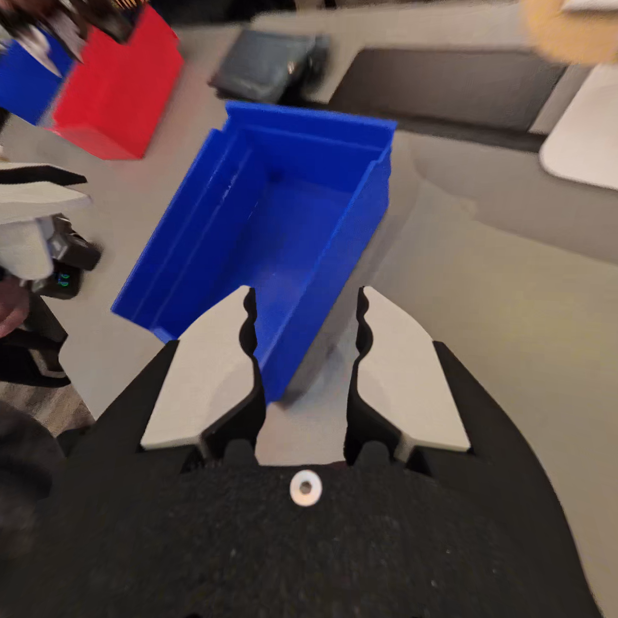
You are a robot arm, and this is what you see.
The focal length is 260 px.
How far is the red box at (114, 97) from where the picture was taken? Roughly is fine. around 505 mm
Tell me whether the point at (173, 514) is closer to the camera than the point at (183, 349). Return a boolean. true
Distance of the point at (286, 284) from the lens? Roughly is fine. around 335 mm
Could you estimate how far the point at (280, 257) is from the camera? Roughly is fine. around 347 mm
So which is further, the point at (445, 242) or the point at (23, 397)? the point at (23, 397)
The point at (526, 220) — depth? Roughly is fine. around 248 mm
